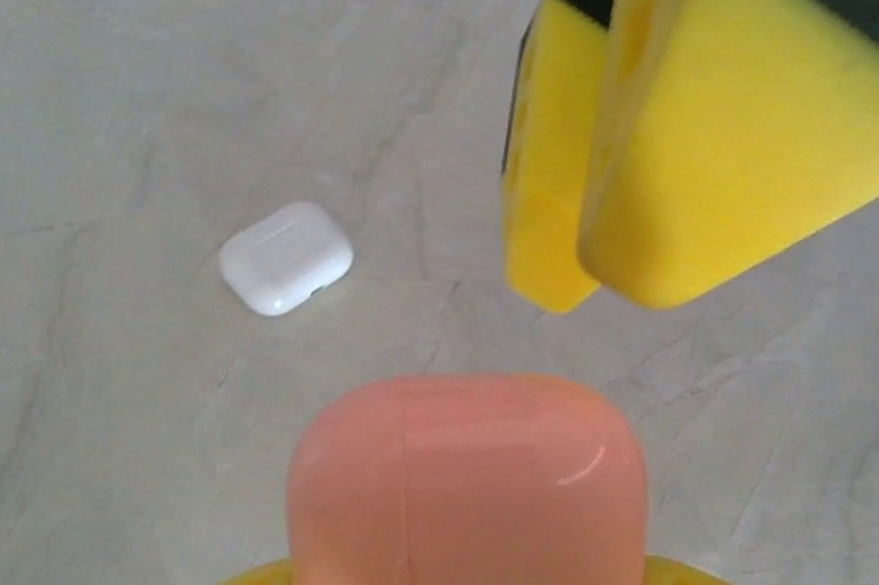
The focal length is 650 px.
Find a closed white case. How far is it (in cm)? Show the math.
Position in the image: (285, 257)
Edge pixels: (233, 291), (337, 224)
Size in pixels = √((337 - 233)² + (291 - 224)²) = 124 px
Real size ≈ 5.9 cm
Depth = focal length × real size / size in pixels = 650 × 5.9 / 124 = 30.9 cm
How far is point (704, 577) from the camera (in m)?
0.08
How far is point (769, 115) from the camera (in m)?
0.07
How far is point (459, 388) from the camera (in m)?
0.07
